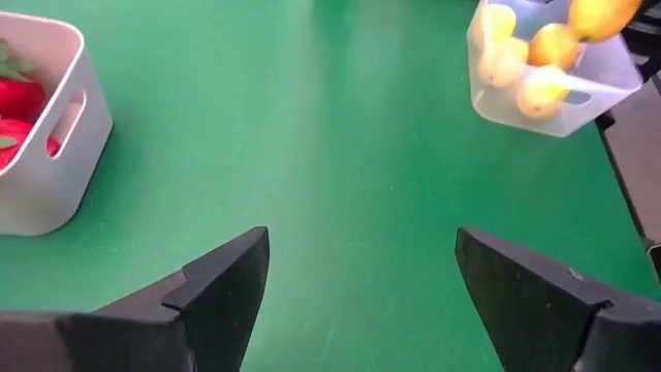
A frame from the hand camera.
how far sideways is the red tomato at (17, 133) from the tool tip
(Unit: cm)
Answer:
Left by 21.1 centimetres
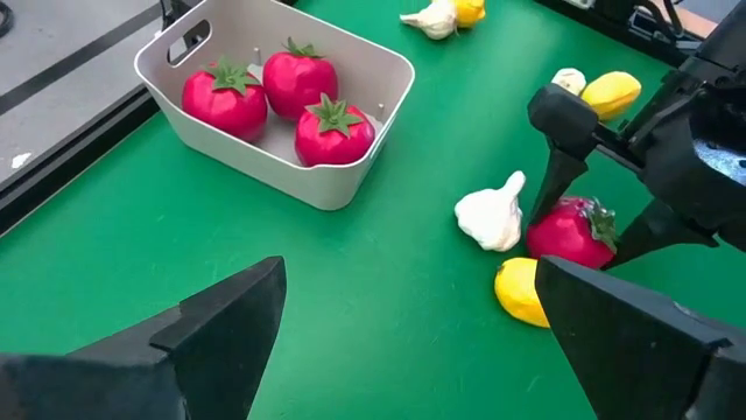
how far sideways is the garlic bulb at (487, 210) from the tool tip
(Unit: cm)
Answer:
Right by 8.5 centimetres
